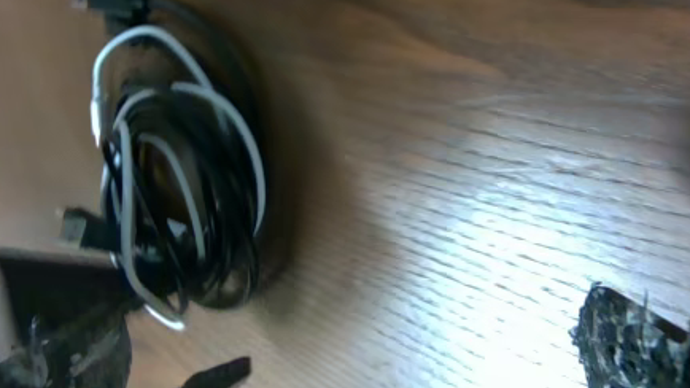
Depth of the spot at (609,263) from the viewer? ~0.128 meters
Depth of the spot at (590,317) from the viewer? ~0.093 meters
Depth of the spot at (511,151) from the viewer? ~0.135 meters
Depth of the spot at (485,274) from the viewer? ~0.149 meters
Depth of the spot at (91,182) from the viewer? ~0.283 meters
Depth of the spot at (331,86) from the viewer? ~0.165 meters
